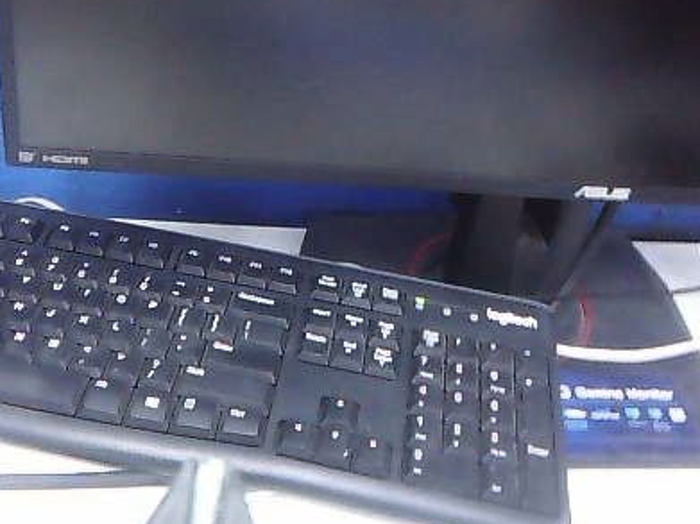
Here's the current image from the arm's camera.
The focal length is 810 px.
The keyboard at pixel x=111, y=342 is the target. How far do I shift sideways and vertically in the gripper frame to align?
Go 9.0 cm to the left and 23.0 cm down.
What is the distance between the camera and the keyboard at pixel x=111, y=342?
It's 44.6 cm away.
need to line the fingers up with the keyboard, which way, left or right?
Left, as far as I can tell.
